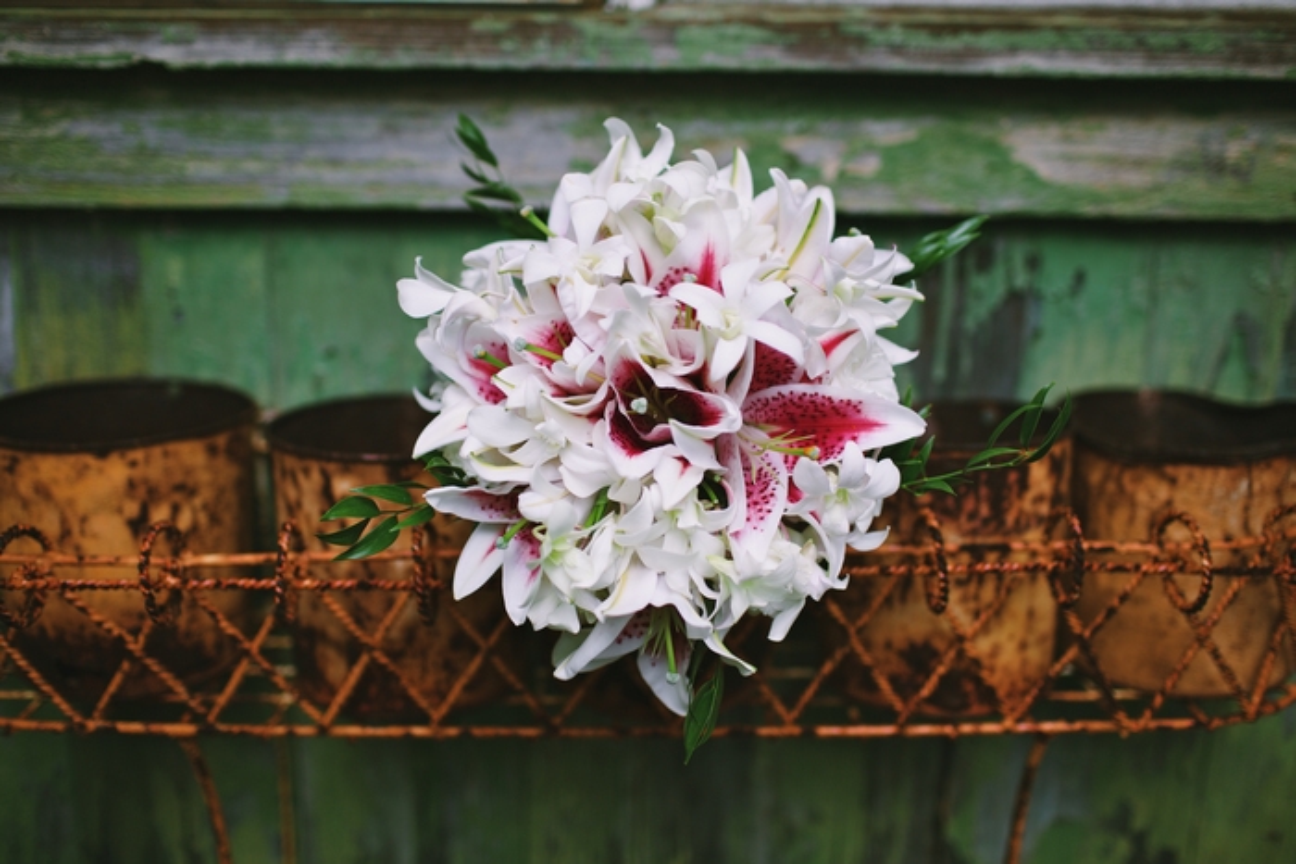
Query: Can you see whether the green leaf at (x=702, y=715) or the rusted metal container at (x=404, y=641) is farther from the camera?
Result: the rusted metal container
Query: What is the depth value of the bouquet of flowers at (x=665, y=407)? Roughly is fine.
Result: roughly 65 centimetres
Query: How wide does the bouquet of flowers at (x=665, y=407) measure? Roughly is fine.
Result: roughly 28 centimetres
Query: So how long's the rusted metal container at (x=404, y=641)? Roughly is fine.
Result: roughly 21 centimetres
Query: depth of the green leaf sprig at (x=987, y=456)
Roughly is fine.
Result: roughly 66 centimetres
